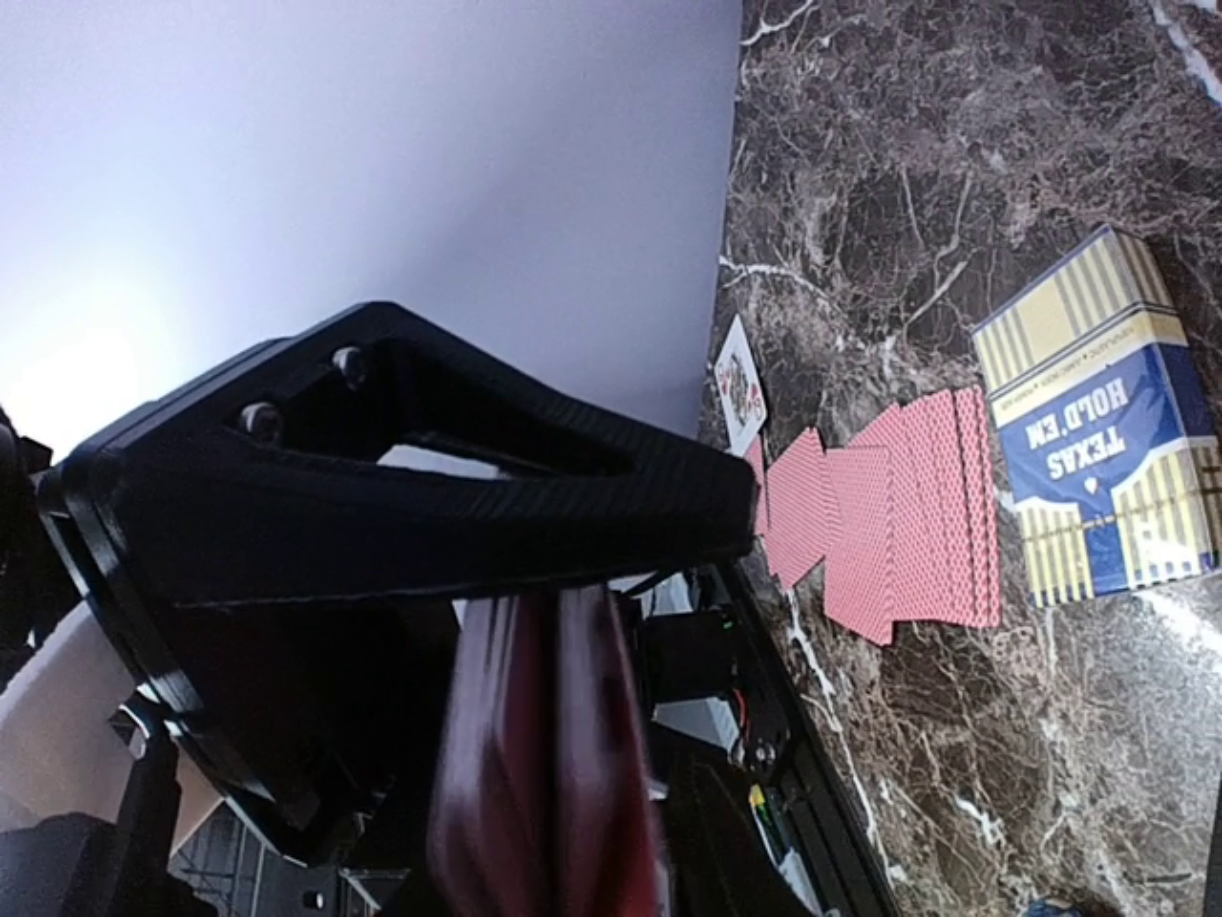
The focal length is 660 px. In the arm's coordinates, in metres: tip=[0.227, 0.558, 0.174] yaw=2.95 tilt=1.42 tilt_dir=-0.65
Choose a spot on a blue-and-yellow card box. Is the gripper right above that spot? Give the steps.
Blue-and-yellow card box: at (1096, 400)
Spot straight below the gripper: (596, 791)
Offset right in the picture ≈ -0.020 m, ignoring height (the point only appears right of the landing spot because of the viewpoint)
Offset up in the picture ≈ 0.067 m
Picture right, in the arm's axes = (cos(yaw), sin(yaw)) = (cos(2.95), sin(2.95)) = (-0.982, 0.190)
Picture up, in the arm's axes = (-sin(yaw), cos(yaw)) = (-0.190, -0.982)
Move = offset right × picture right + offset up × picture up = -0.020 × (-0.982, 0.190) + 0.067 × (-0.190, -0.982) = (0.007, -0.070) m
New position = tip + move = (0.227, 0.558) + (0.007, -0.070) = (0.234, 0.488) m
Length of the move = √(0.007² + (-0.070)²) = 0.070 m
Lined up (within 0.02 m)? 0.070 ≥ 0.02, so no
